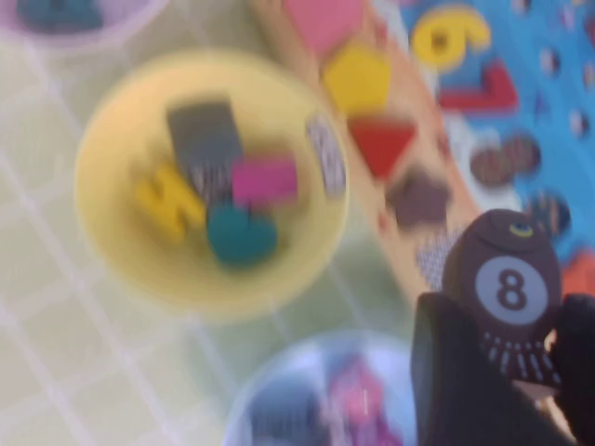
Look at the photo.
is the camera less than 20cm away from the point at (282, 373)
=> no
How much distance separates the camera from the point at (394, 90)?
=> 30.0cm
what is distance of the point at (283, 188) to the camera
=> 29.3cm
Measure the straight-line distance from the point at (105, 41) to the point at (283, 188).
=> 11.2cm
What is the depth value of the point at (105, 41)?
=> 27.3cm
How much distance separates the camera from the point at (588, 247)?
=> 31.2cm
